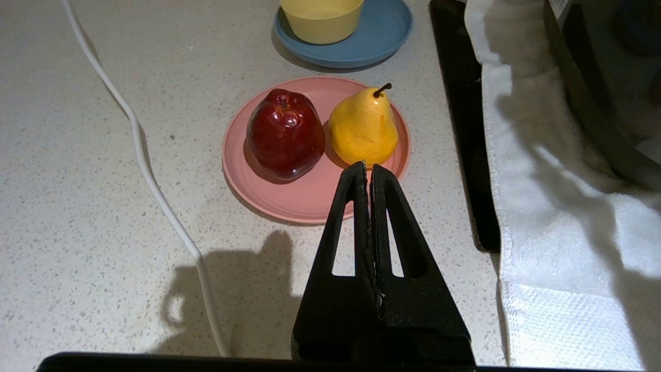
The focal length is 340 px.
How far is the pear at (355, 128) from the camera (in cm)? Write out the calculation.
True span ≈ 6.8 cm
Endpoints: (328, 133), (395, 123)
Apparent span = √((395 − 328)² + (133 − 123)²) = 68 px
Depth = focal length × true span / apparent span = 340 × 6.8 / 68 = 34.0 cm
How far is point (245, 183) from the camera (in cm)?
35.4
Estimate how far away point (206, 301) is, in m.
0.299
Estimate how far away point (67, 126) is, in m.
0.416
